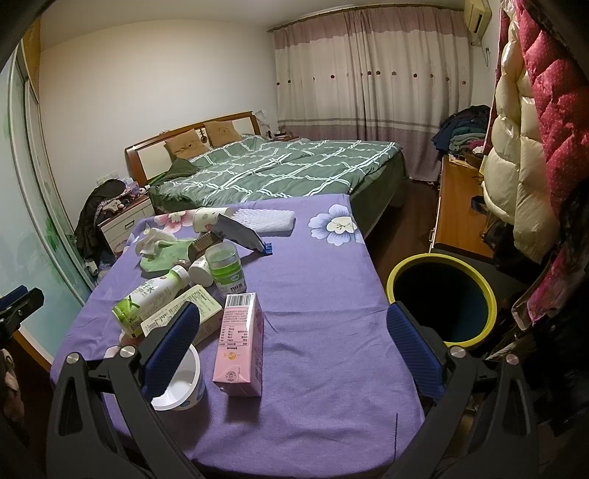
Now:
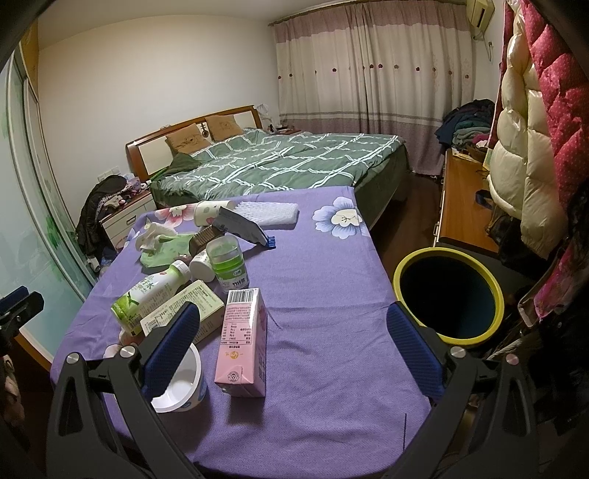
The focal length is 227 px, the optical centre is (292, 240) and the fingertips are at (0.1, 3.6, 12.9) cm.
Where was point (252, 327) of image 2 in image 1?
[249, 330]
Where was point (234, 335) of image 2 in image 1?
[231, 337]
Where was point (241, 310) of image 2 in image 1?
[239, 313]
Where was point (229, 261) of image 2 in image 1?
[228, 266]
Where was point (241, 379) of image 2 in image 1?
[238, 379]
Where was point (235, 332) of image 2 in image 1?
[233, 334]
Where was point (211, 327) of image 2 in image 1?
[209, 330]
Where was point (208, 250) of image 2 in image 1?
[207, 256]
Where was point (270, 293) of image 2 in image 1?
[266, 298]
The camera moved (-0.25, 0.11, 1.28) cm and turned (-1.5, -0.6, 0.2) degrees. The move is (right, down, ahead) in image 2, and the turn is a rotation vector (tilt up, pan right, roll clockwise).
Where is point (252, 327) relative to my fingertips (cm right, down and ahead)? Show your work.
Match in image 1: (249, 330)
Lens distortion: small
With the camera's turn undone = (249, 330) rotated by (1.5, 0.6, -0.2) degrees = (252, 323)
Shift in y = 323 − 327 = -4 px, too small to triangulate
Estimated depth ≈ 21.9 cm
Right of the camera ≈ -4.1 cm
Down from the camera ≈ 8.9 cm
From the fingertips = (right, down, depth) − fingertips = (-4.1, 8.9, 21.9) − (0.1, 3.6, 12.9) = (-4.2, 5.3, 9.0) cm
Between the fingers? no
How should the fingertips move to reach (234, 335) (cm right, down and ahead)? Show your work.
Match in image 1: (231, 337)
Lens distortion: small
With the camera's turn undone = (231, 337) rotated by (1.5, 0.6, -0.2) degrees = (235, 330)
Shift in y = 330 − 335 = -5 px, too small to triangulate
Estimated depth ≈ 21.2 cm
Right of the camera ≈ -5.9 cm
Down from the camera ≈ 9.6 cm
From the fingertips = (right, down, depth) − fingertips = (-5.9, 9.6, 21.2) − (0.1, 3.6, 12.9) = (-6.0, 6.0, 8.3) cm
Between the fingers? no
